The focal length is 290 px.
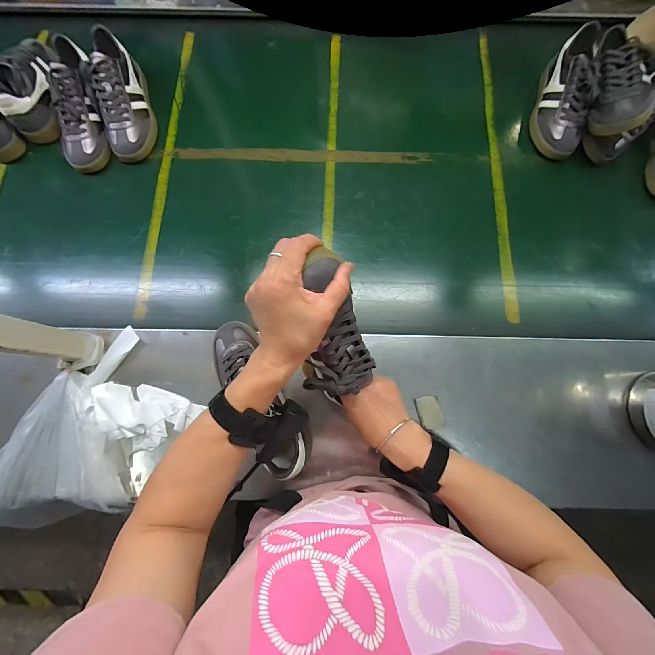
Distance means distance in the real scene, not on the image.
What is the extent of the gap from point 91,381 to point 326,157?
24.05 inches

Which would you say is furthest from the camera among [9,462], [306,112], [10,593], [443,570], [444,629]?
[10,593]

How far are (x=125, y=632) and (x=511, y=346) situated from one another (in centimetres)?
57.5

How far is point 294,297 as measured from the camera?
25.9cm

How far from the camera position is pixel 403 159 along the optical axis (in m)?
0.620

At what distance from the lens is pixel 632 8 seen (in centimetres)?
67.7

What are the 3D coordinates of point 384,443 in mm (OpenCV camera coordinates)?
(71, 144, 363)

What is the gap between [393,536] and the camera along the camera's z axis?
0.823ft

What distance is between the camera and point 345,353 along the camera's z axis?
0.334 meters

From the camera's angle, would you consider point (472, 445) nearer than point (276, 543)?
No

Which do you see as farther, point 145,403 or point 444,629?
point 145,403

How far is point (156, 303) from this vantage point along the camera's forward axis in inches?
21.47

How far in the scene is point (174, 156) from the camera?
62.4 cm

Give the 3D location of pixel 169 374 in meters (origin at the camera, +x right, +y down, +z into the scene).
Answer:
(-0.277, 0.083, 0.512)

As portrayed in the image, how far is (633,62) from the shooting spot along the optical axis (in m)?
0.535

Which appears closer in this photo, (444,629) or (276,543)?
(444,629)

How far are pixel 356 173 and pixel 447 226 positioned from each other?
0.218 m

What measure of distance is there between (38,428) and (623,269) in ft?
3.770

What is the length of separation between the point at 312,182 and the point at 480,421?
1.816 feet

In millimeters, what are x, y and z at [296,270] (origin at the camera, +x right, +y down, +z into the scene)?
(-28, -51, 260)

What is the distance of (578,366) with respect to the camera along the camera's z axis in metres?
0.511

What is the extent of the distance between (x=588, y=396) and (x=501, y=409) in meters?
0.174

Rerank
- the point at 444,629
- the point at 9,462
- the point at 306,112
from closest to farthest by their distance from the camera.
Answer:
the point at 444,629
the point at 9,462
the point at 306,112
